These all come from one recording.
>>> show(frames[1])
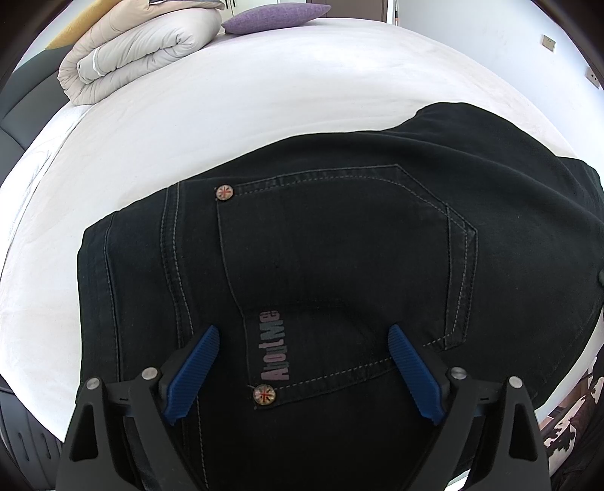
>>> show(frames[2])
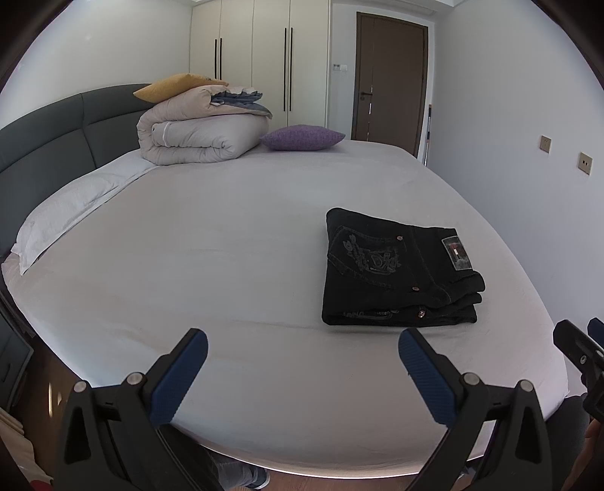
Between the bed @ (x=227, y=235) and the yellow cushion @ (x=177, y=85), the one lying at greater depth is the yellow cushion.
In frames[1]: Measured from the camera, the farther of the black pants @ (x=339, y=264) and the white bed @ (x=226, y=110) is the white bed.
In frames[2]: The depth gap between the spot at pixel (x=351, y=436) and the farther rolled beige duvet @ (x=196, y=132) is 27 in.
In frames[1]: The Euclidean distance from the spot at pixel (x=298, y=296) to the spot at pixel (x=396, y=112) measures 10 in.
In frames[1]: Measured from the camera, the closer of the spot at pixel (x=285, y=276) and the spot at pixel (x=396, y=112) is the spot at pixel (x=285, y=276).
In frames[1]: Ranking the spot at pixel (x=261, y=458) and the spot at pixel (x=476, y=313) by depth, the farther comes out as the spot at pixel (x=476, y=313).
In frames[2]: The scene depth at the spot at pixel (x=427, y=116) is 81 in.
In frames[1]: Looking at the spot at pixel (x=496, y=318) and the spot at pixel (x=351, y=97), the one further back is the spot at pixel (x=351, y=97).
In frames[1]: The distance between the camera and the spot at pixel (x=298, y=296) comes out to 5 in.
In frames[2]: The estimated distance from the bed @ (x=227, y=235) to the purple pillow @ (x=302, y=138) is 31 in.
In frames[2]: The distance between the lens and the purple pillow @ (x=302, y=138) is 40 in.
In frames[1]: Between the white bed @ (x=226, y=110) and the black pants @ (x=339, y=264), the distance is 10 in.
